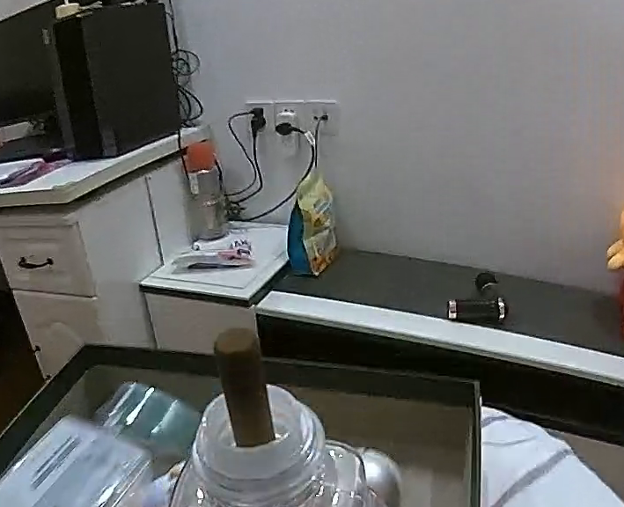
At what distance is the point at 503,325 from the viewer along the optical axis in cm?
105.4

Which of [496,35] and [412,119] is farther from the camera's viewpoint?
[412,119]

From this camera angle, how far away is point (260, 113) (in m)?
1.383

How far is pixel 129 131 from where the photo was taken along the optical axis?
123.9 centimetres

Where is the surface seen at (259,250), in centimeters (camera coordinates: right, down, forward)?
(-12.8, -0.8, 133.1)

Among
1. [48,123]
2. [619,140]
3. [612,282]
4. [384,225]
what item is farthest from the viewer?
[48,123]

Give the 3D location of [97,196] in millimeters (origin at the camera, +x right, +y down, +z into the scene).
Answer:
(-452, -139, 1103)

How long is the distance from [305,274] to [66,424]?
1.055 meters

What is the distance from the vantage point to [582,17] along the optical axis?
100.5 centimetres

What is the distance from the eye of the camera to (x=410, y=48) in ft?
3.897

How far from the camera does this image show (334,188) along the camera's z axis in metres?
1.392

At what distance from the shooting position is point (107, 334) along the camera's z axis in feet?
3.799

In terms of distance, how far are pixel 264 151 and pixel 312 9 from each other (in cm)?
40.0

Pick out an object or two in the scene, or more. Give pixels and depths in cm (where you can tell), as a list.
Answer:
- silver ball (381, 475)
- clear plastic case (71, 497)
- box (473, 462): 26.4 cm

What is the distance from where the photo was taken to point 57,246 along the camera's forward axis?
3.545ft

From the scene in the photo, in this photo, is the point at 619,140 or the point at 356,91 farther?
the point at 356,91

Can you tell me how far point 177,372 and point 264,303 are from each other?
0.817m

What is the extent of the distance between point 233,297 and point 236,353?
108.6 centimetres
